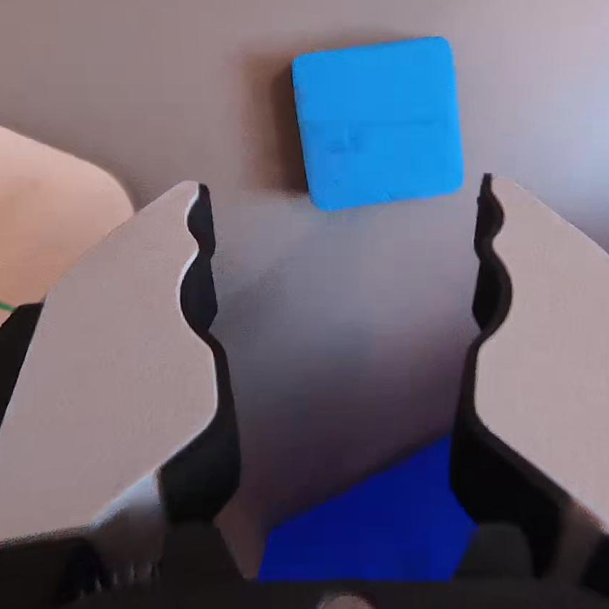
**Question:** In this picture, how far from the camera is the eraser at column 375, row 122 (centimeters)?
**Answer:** About 17.7 cm.

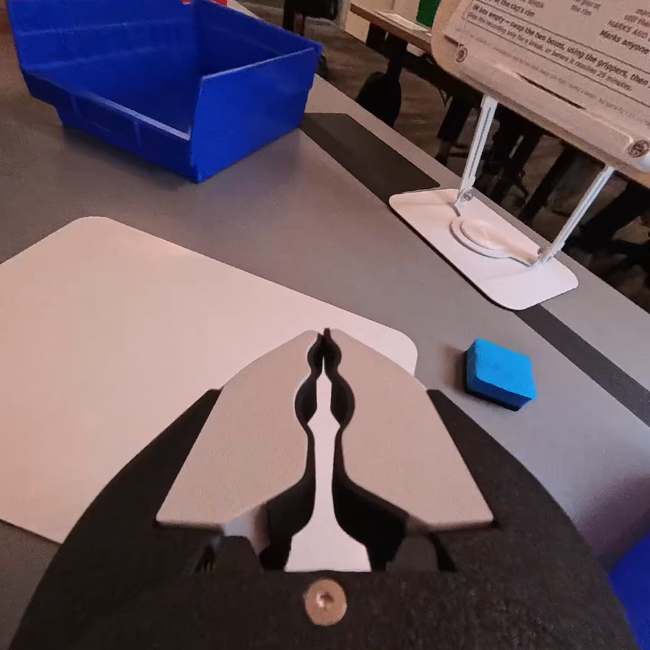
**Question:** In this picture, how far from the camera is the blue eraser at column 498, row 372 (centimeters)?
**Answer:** About 27.8 cm.

